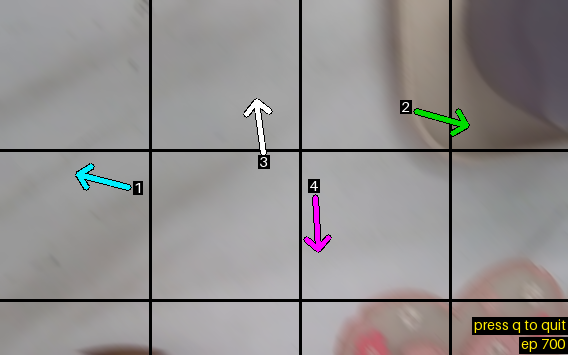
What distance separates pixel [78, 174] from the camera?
Roughly 0.192 m from the viewpoint.
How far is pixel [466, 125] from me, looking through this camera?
That's 0.211 m.
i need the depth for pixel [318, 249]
Pixel [318, 249] sits about 0.218 m away.
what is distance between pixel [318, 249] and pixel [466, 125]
I'd say 0.083 m.
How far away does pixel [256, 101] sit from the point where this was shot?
Approximately 0.197 m.
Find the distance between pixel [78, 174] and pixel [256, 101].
~0.072 m
